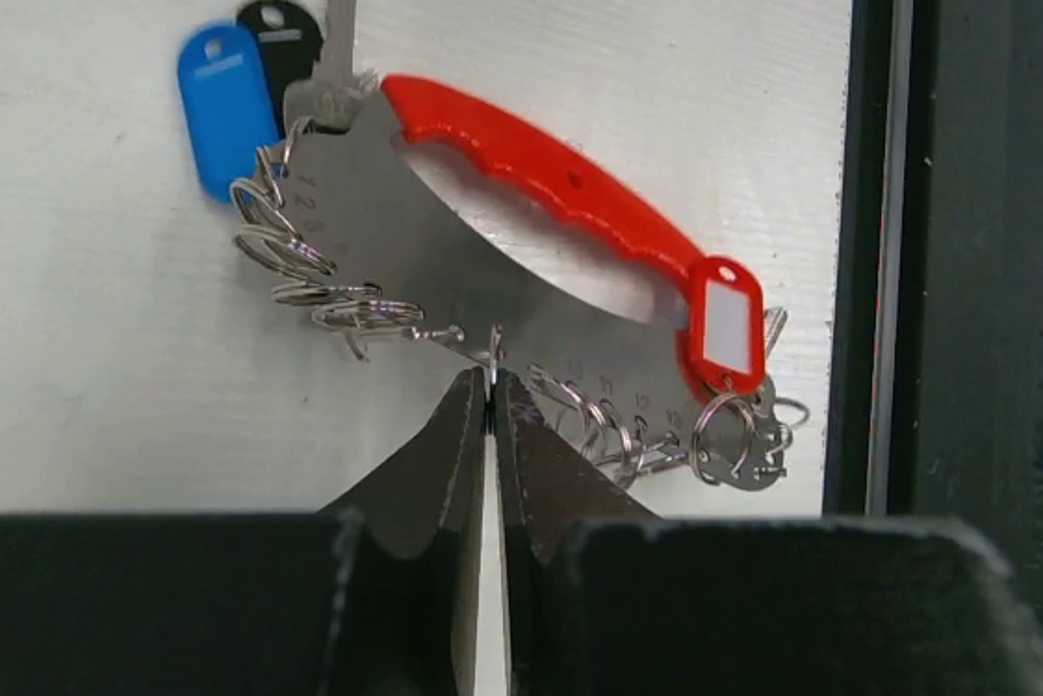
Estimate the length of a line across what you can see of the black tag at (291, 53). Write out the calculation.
Physical span ≈ 1.6 cm
Edges: (264, 64), (321, 42)
Apparent span = √((321 - 264)² + (64 - 42)²) = 61 px
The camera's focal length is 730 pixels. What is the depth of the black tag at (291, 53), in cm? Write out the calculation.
Distance = focal length · physical span / apparent span = 730 · 1.6 / 61 = 19.1 cm
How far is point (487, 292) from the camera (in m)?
0.165
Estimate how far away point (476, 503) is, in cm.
8.9
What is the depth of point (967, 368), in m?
0.262
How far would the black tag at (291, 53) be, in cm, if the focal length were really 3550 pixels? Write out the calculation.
Distance = focal length · physical span / apparent span = 3550 · 1.6 / 61 = 93.1 cm
